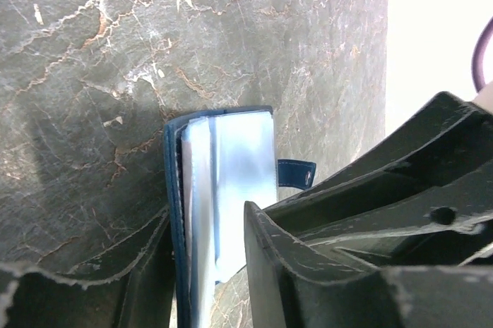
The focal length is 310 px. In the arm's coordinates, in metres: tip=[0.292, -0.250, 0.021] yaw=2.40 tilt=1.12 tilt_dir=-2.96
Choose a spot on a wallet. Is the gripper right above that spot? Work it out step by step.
Wallet: pixel (224, 171)
Going straight down, the gripper lands at: (209, 208)
Gap right in the picture ~ 0.023 m
Gap up in the picture ~ 0.015 m
Picture right, in the arm's axes = (cos(yaw), sin(yaw)) = (cos(2.40), sin(2.40)) = (-0.737, 0.675)
Picture up, in the arm's axes = (-sin(yaw), cos(yaw)) = (-0.675, -0.737)
Move = gap right * picture right + gap up * picture up = 0.023 * (-0.737, 0.675) + 0.015 * (-0.675, -0.737) = (-0.027, 0.004) m
Goal = tip + move = (0.292, -0.250) + (-0.027, 0.004) = (0.265, -0.246) m
Distance to move = sqrt((-0.027)**2 + 0.004**2) = 0.027 m
Lined up (within 0.02 m)? 0.027 >= 0.02, so no
